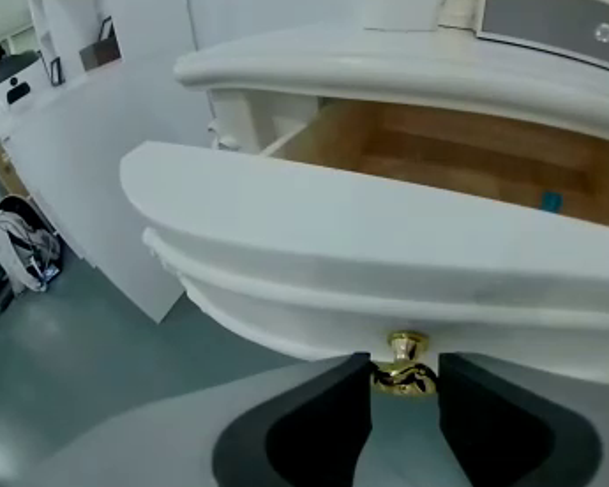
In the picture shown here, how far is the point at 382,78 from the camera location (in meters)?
0.14

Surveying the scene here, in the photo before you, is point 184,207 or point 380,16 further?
point 380,16

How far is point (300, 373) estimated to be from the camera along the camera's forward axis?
3.30 inches

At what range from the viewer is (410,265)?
0.08m

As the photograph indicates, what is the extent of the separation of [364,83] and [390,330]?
0.468 feet

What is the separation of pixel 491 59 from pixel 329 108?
0.479 ft

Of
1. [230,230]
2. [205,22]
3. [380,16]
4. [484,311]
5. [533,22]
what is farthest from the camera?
[205,22]

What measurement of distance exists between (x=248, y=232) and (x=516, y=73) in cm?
17.2

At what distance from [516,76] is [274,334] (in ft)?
0.65

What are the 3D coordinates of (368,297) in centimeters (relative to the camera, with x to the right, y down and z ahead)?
(2.3, 2.1, 9.9)

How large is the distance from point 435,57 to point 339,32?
0.15m

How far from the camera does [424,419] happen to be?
55.9 cm

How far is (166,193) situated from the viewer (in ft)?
0.42

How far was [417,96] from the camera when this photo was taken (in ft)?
0.45

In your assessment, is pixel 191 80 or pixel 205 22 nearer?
pixel 191 80

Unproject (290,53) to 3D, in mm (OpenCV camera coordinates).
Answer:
(-19, -138, 177)

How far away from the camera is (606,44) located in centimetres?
10.1

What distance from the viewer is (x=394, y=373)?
0.305 ft

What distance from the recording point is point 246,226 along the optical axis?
0.347 ft

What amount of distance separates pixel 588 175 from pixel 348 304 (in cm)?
35.1

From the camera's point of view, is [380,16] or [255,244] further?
[380,16]

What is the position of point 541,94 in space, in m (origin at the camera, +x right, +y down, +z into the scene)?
(0.127, -0.088, 0.097)

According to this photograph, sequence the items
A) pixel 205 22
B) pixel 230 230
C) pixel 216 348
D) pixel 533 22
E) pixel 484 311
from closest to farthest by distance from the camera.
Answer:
pixel 484 311, pixel 230 230, pixel 533 22, pixel 205 22, pixel 216 348
